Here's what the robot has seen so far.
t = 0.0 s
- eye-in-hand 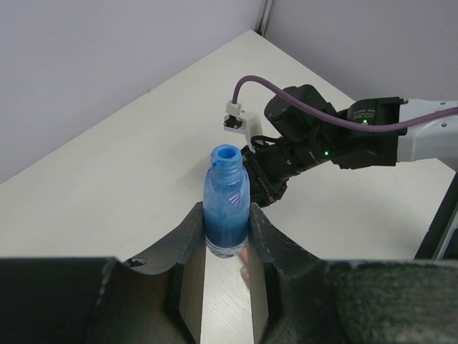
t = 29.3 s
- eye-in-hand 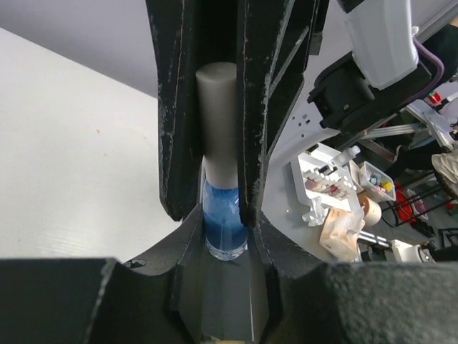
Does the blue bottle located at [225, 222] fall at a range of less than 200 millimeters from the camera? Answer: yes
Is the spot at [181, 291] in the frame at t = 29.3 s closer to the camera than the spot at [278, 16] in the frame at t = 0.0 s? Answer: yes
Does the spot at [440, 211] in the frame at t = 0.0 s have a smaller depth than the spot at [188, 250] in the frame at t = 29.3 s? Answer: no
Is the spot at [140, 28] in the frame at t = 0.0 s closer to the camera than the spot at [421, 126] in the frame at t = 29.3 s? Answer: yes
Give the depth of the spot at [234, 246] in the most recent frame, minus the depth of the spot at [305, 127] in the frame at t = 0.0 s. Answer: -238 millimeters
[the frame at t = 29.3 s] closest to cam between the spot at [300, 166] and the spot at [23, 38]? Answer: the spot at [23, 38]
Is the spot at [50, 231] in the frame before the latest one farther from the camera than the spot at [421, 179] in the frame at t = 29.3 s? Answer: no
